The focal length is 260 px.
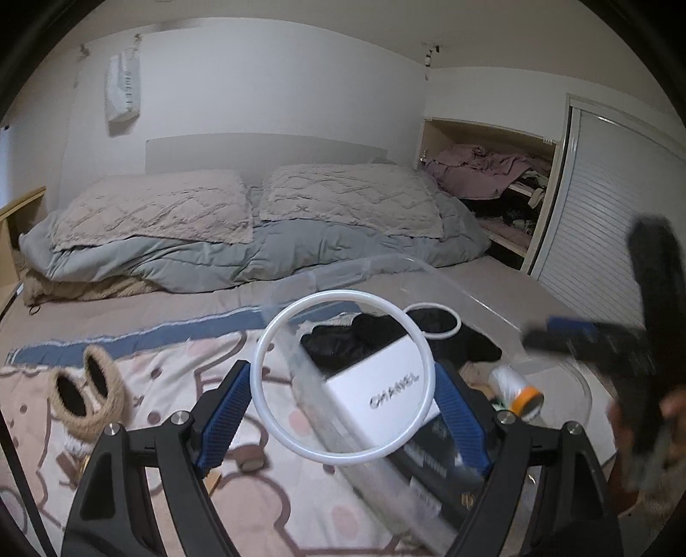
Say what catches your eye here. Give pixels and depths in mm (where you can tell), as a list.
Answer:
- clear plastic bin [472, 296]
- orange cap [521, 394]: 225 mm
- white Chanel box [386, 394]: 226 mm
- woven straw bag [86, 394]
- white ring [343, 377]
- patterned blanket [172, 377]: 358 mm

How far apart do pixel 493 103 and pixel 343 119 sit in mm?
727

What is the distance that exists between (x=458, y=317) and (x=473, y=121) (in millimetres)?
1169

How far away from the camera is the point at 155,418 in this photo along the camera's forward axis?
0.296 meters

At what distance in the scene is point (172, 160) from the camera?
794 mm

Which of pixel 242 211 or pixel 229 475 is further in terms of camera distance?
pixel 242 211

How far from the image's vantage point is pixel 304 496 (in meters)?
0.260

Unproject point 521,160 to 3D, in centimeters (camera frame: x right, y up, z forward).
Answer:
(83.7, 62.3, 89.1)

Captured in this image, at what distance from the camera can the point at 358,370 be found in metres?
0.246

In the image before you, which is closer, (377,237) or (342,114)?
(377,237)

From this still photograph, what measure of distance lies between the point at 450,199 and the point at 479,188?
0.189 m

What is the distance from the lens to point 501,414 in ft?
0.225

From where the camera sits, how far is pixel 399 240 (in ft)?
2.932

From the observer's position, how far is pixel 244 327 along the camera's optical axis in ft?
1.574

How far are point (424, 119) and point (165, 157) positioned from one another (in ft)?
4.367

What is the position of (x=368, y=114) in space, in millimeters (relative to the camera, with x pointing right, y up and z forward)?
(141, 888, 1079)

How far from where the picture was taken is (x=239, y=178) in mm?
794

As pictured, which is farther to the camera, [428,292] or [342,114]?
[342,114]
